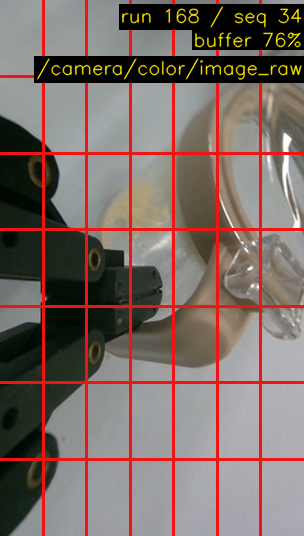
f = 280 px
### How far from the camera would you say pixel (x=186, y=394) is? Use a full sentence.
The camera is separated from pixel (x=186, y=394) by 16.1 cm.

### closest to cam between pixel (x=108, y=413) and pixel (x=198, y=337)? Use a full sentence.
In this photo, of pixel (x=108, y=413) and pixel (x=198, y=337), the one closer to the camera is pixel (x=198, y=337).

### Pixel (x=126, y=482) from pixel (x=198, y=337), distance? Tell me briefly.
Straight-line distance, pixel (x=126, y=482) to pixel (x=198, y=337): 10.2 cm.

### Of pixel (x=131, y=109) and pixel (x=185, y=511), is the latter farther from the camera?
nope

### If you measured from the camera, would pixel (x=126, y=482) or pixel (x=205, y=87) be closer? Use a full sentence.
Comparing how far pixel (x=126, y=482) and pixel (x=205, y=87) are from the camera, the nearer is pixel (x=126, y=482).

